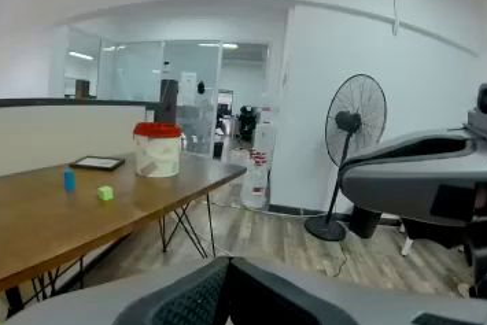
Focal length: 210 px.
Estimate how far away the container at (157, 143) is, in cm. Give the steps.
Real span ≈ 17.0 cm
Edge pixels: (136, 149), (180, 149)
Span in the image = 180 - 136 = 44 px
Depth = focal length × real span / span in the image = 210 × 17.0 / 44 = 81.1 cm
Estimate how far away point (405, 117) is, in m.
1.712
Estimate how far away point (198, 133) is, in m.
4.235
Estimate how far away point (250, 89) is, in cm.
472.9
